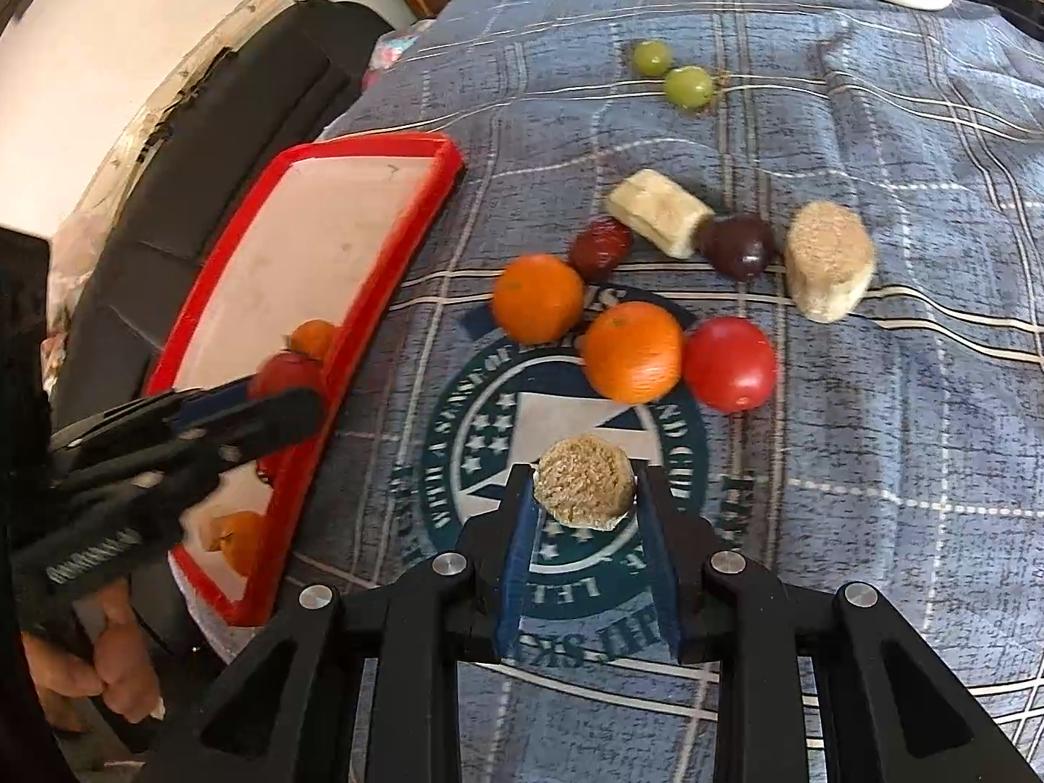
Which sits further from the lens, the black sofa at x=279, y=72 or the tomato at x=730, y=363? black sofa
